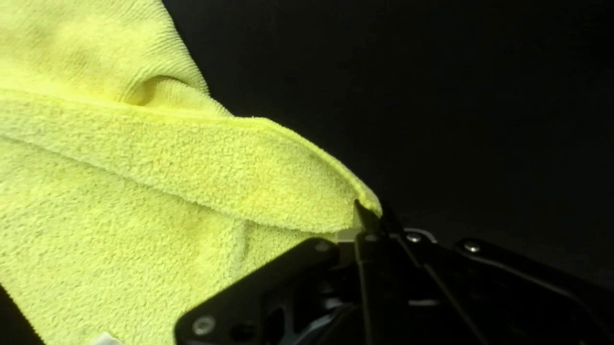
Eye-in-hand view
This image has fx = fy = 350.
Along the camera's viewing axis, the towel at pixel x=144, y=230 is 22 cm out.
From where the picture was taken, the point at x=457, y=193 is about 24 cm away.
Between the point at x=62, y=64 and the point at x=421, y=141, the nearer to the camera turns out to be the point at x=62, y=64.
